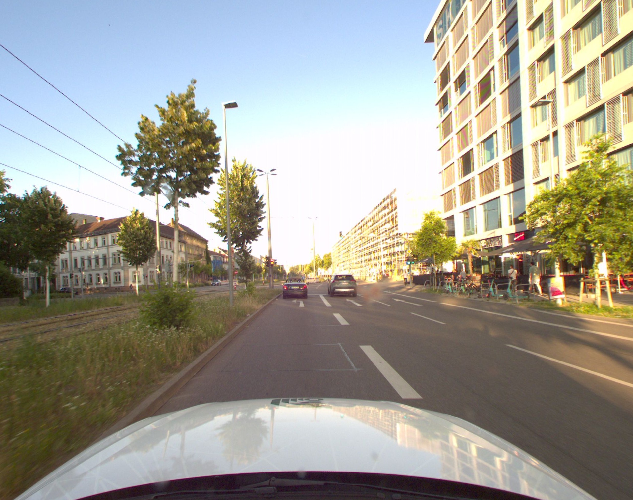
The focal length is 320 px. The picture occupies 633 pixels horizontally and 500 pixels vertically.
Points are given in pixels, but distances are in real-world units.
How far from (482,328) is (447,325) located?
0.95 meters

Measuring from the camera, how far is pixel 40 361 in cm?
460

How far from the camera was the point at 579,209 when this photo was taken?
12.7 m

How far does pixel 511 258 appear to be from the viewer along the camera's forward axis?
30714 millimetres

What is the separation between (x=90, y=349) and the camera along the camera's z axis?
4898 millimetres

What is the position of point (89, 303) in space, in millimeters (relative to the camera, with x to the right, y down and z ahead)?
(-13126, 3007, 17396)

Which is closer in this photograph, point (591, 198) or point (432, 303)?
point (591, 198)

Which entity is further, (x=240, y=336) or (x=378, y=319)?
(x=378, y=319)

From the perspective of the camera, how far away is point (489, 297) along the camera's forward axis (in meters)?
19.2

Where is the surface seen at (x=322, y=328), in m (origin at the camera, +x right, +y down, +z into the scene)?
(0.13, 2.26, 9.18)

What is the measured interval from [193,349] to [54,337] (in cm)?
273

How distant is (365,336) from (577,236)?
10837 mm

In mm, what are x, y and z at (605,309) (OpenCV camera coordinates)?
(9992, 2094, 11879)

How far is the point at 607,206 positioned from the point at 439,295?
12786 mm

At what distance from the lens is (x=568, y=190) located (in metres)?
11.5

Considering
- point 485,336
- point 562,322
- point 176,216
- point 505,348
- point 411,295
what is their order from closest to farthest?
1. point 505,348
2. point 176,216
3. point 485,336
4. point 562,322
5. point 411,295

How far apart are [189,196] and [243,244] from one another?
1012cm

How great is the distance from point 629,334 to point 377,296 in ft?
49.7

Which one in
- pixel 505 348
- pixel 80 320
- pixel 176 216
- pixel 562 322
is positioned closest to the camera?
pixel 505 348

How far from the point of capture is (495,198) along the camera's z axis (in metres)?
33.8

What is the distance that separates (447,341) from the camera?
24.0 ft

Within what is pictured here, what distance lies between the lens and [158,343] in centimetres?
525

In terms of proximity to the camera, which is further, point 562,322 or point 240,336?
point 562,322
